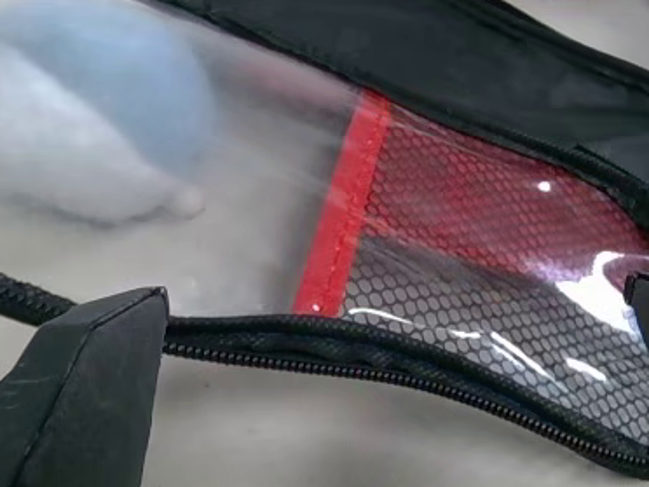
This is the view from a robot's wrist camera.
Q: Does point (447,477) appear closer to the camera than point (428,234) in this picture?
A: yep
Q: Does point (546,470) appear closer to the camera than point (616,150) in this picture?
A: yep
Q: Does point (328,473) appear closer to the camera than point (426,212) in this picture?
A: yep
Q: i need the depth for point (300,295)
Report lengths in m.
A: Somewhere near 0.166 meters.
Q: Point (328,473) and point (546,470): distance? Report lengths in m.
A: Around 0.053 meters, point to point.
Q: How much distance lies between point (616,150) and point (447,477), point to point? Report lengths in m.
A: About 0.157 meters, straight-line.
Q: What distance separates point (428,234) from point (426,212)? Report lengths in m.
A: My estimate is 0.009 meters.
